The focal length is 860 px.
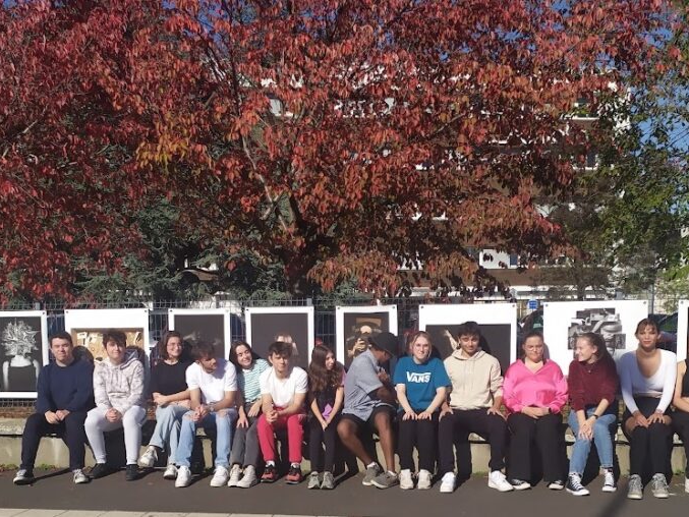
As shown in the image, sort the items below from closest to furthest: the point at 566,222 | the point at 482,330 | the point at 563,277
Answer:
1. the point at 482,330
2. the point at 566,222
3. the point at 563,277

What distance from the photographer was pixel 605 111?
406 inches

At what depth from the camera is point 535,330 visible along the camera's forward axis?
25.3 ft

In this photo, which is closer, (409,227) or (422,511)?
(422,511)

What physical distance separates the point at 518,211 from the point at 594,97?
1.96m

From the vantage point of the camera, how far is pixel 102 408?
7811 mm

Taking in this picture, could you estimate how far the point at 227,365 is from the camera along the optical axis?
778cm

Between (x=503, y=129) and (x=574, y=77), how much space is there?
801 millimetres

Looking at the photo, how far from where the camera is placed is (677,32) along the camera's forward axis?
9.77m

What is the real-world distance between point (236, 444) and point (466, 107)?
377 cm

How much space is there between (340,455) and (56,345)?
9.21 feet

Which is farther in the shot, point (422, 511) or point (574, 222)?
point (574, 222)

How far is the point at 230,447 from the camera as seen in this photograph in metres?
7.62

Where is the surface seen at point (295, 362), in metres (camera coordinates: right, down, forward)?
(-0.45, 0.94, 7.81)

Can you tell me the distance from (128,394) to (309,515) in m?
2.28

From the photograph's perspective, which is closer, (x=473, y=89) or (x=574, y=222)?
(x=473, y=89)

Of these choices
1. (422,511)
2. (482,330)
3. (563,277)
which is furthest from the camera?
(563,277)

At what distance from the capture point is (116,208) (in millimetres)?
11031

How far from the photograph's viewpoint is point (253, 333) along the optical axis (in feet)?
27.2

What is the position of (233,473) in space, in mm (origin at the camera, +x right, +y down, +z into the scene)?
(-958, 1856, 7405)

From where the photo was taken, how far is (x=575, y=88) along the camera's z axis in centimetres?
805

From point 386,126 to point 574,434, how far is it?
128 inches

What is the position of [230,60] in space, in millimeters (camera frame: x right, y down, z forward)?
(-1164, -2018, 8751)
